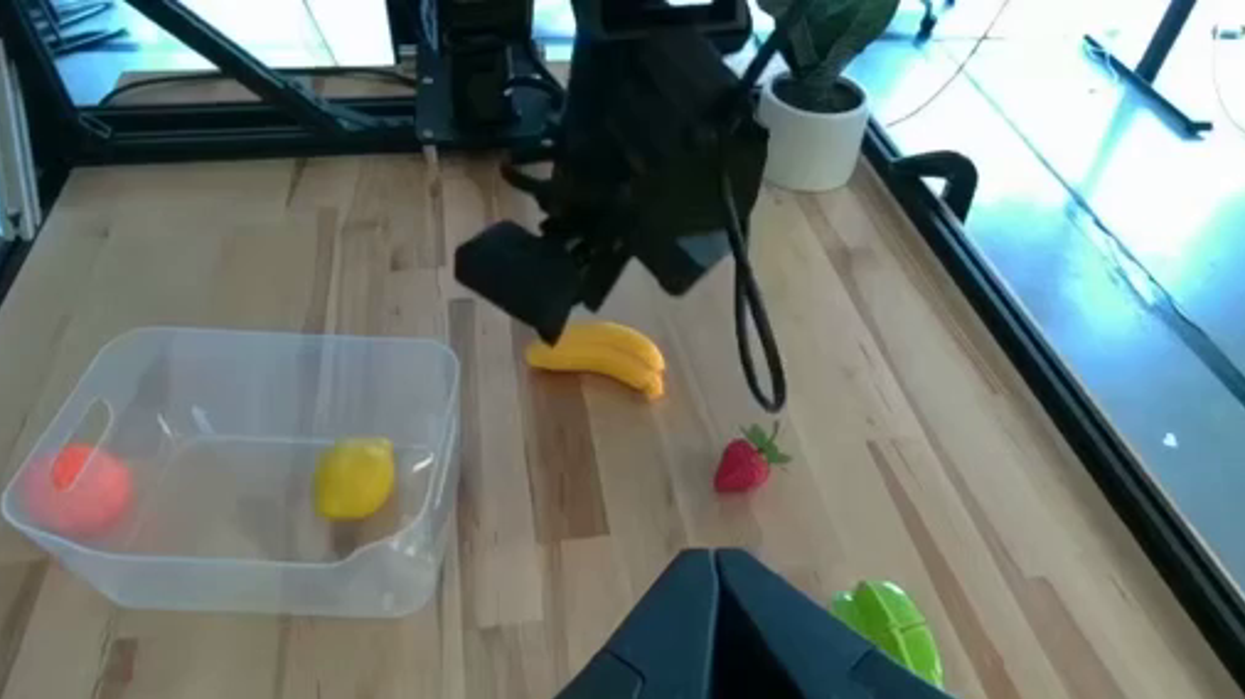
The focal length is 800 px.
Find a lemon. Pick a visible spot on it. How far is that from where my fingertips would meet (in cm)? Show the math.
Where the fingertips would meet: at (717, 583), depth ~ 10.9 cm
Lemon: at (353, 476), depth ~ 45.0 cm
Ahead = object depth - fingertip depth = 45.0 - 10.9 = 34.1 cm
Right of the fingertips ~ -17.2 cm
Down from the fingertips ~ -0.2 cm
Distance = sqrt(ahead**2 + right**2 + down**2) = sqrt(34.1**2 + (-17.2)**2 + (-0.2)**2) = 38.2 cm
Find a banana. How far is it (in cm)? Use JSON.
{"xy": [606, 360], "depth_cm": 53.6}
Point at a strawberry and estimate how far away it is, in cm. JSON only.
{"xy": [754, 454], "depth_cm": 48.6}
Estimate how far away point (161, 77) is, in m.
0.77
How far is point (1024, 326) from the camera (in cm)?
60.3
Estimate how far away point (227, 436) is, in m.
0.49
